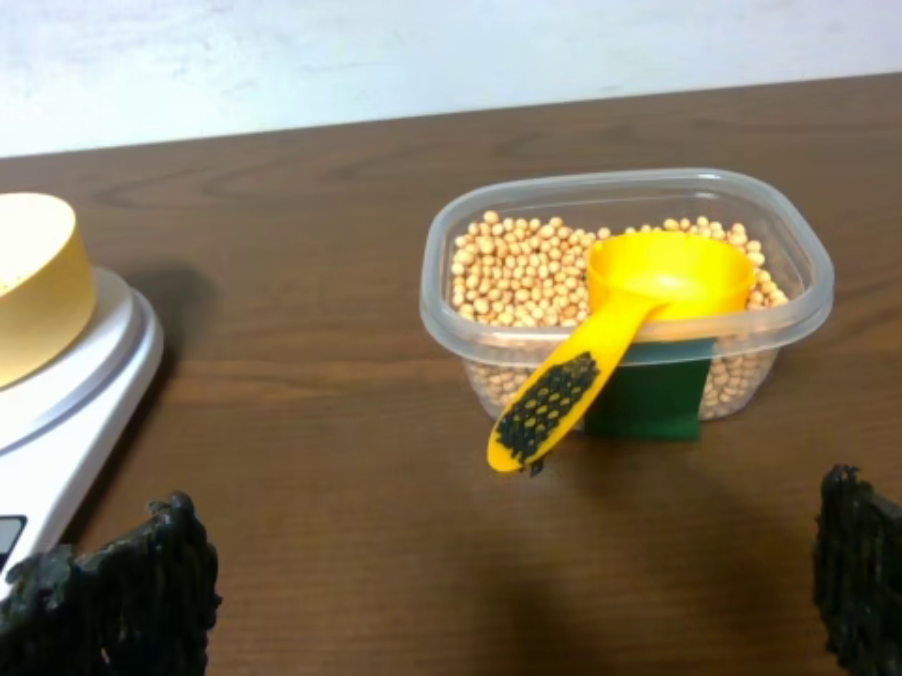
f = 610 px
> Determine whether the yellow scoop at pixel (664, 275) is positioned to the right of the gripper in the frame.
Yes.
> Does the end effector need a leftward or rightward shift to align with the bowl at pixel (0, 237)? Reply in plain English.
To line up with the bowl at pixel (0, 237), the gripper must shift left.
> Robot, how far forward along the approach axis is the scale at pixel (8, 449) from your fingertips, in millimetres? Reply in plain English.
Along the tool axis, the scale at pixel (8, 449) sits beyond the tool tip by 141 mm.
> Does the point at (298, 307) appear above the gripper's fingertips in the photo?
Yes.
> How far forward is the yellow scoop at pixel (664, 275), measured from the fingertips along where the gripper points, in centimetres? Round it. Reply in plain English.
Looking down the gripper's axis, the fingertips are behind the yellow scoop at pixel (664, 275) by 18 cm.
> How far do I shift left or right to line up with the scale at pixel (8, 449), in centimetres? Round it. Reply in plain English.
The lateral move that lines the hand up with the scale at pixel (8, 449) is 21 cm left.
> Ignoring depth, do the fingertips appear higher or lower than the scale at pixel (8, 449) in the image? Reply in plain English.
In the image, the fingertips appear lower than the scale at pixel (8, 449).
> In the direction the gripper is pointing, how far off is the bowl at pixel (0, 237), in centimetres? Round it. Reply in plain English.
In the pointing direction, the distance still to close between the jaws and the bowl at pixel (0, 237) is 23 cm.
